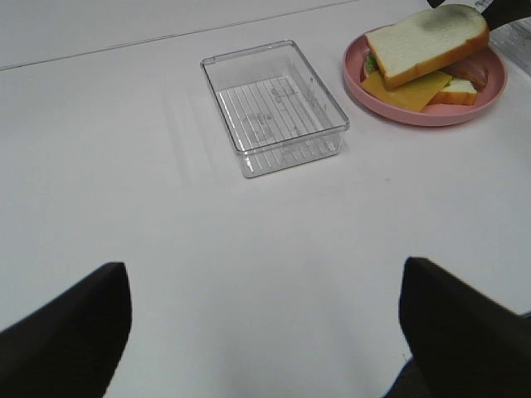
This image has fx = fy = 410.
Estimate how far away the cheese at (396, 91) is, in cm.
50.8
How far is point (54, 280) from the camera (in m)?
0.397
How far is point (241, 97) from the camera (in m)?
0.571
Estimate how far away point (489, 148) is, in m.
0.488
